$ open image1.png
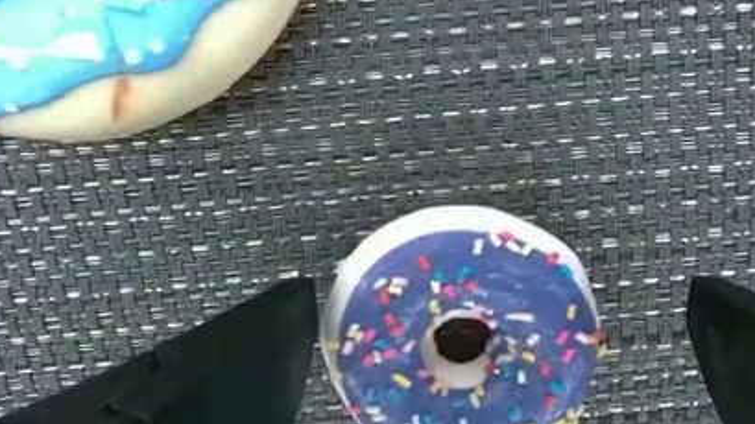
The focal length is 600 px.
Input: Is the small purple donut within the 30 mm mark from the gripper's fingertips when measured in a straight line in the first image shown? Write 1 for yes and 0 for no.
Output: 1
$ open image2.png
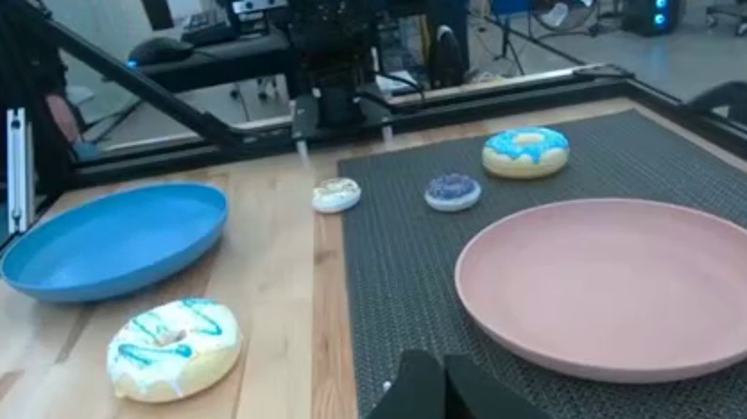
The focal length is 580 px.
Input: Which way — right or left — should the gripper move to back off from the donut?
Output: Right.
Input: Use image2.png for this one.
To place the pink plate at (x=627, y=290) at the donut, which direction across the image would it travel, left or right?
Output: Left.
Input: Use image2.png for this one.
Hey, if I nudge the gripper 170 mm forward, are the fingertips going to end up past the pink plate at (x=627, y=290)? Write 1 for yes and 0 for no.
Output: 0
